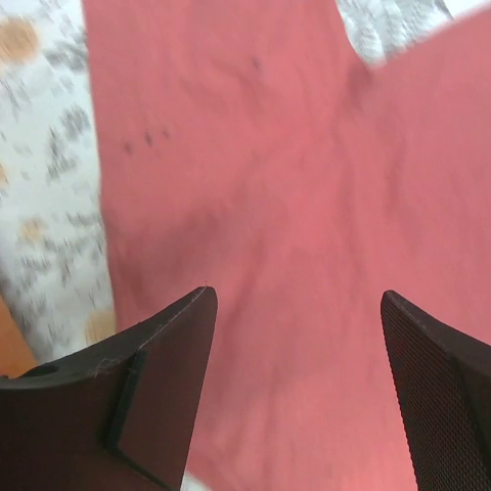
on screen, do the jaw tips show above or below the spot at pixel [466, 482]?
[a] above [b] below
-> a
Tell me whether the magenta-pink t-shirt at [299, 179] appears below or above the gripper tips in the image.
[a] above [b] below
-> a
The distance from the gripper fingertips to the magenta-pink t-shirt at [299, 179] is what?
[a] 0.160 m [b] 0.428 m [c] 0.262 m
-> a
